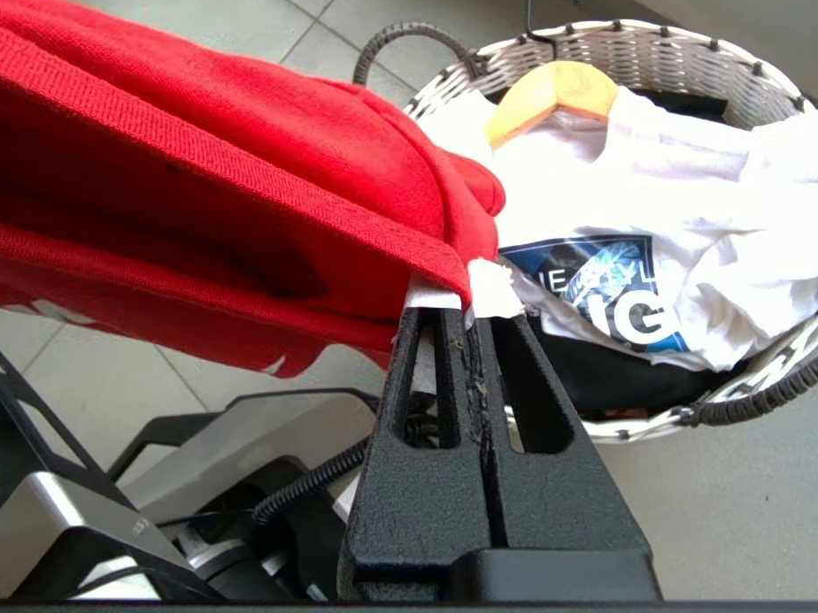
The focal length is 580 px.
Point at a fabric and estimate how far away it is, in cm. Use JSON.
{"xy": [680, 220], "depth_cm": 42.8}
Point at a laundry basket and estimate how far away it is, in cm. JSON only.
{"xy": [657, 58], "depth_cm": 49.6}
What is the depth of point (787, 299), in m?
0.381
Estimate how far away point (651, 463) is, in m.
0.711
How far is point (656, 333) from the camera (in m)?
0.424
